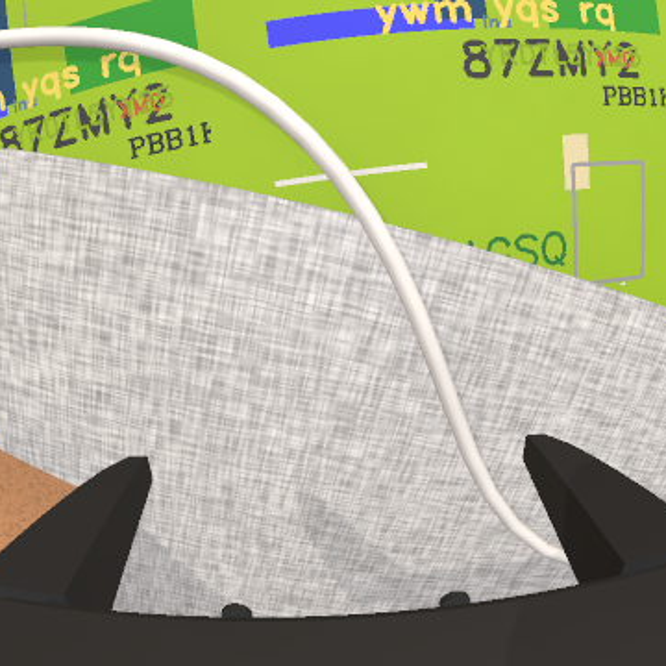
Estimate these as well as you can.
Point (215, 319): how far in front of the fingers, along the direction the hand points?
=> 5.6 centimetres.
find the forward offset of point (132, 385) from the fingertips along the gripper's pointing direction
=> 5.6 centimetres.
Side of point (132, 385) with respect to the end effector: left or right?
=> Left.
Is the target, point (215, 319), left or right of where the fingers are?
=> Left.
